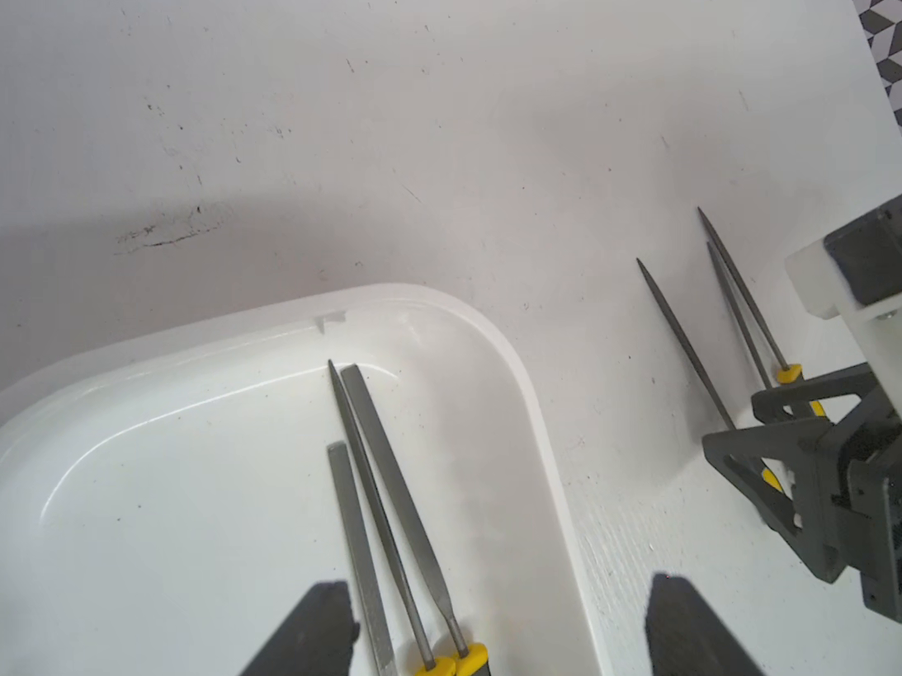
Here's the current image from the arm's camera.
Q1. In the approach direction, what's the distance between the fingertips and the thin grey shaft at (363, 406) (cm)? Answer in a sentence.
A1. Depth-wise, along the approach, the thin grey shaft at (363, 406) lies in front of the fingers by 12.4 centimetres.

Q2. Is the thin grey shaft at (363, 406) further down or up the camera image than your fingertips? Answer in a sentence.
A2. The thin grey shaft at (363, 406) is further up in the camera image.

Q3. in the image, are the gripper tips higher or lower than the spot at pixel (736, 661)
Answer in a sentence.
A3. The gripper tips are higher in the image.

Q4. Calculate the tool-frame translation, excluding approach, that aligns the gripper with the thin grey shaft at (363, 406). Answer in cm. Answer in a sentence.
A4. To line the gripper up with the thin grey shaft at (363, 406) in its own frame, it should move 4.0 centimetres to the left and 7.0 centimetres down.

